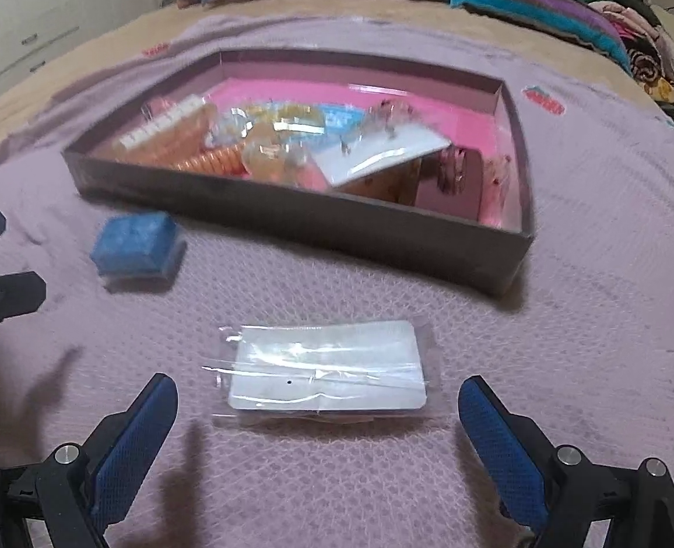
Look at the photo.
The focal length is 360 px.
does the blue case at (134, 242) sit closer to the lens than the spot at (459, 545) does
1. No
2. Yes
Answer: 1. No
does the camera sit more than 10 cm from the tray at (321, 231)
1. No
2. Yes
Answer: 2. Yes
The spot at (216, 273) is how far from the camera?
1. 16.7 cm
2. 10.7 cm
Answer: 1. 16.7 cm
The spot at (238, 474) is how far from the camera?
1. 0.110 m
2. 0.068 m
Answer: 1. 0.110 m
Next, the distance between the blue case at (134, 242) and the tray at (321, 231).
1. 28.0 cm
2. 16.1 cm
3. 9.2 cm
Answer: 3. 9.2 cm
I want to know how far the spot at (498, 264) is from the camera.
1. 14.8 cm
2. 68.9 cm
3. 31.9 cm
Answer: 1. 14.8 cm
